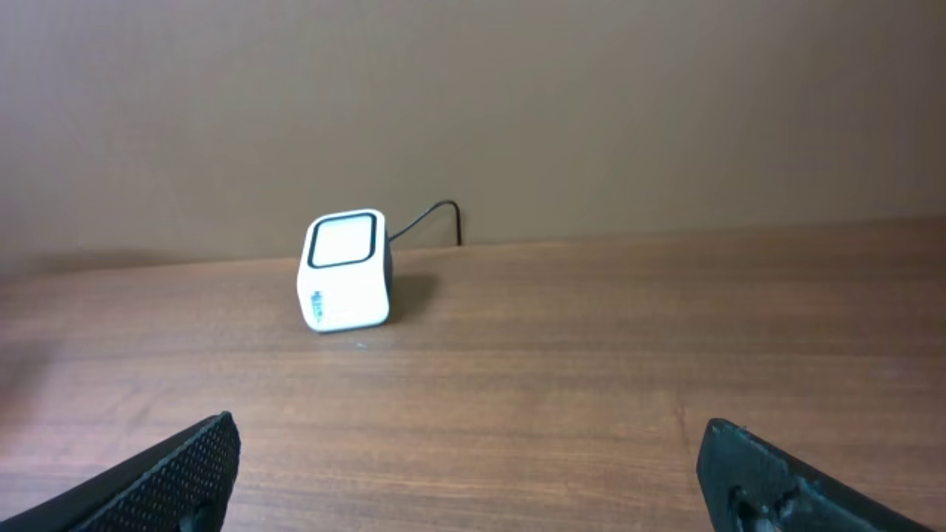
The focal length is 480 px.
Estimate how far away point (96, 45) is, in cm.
59.9
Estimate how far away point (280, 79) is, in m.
0.583
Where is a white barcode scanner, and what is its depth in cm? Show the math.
Pixel: (343, 281)
Opposite edges: (299, 271), (390, 271)
Span in pixels = 390 − 299 = 91 px
Physical span ≈ 9.3 cm
Depth = focal length × physical span / span in pixels = 480 × 9.3 / 91 = 49.1 cm
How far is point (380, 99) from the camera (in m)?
0.576
